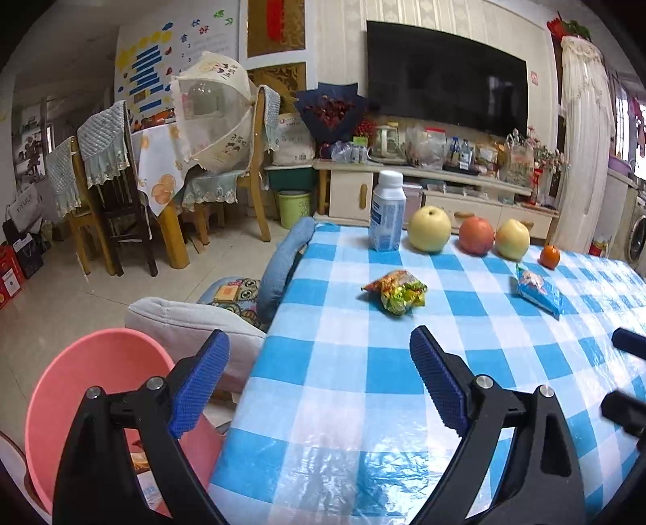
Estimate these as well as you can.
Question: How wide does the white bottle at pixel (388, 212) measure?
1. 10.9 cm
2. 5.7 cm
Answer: 2

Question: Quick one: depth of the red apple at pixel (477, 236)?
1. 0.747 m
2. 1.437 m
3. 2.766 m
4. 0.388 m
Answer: 4

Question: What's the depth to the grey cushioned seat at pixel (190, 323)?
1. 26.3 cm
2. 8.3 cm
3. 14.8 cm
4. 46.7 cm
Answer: 1

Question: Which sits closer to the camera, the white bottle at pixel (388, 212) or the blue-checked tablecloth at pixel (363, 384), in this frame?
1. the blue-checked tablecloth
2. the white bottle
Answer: 1

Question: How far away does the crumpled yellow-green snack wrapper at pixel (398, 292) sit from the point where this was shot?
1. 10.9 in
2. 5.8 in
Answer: 1

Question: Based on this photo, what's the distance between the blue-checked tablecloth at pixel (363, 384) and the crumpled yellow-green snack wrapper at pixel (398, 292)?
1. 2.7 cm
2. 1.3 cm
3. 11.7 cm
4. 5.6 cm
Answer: 3

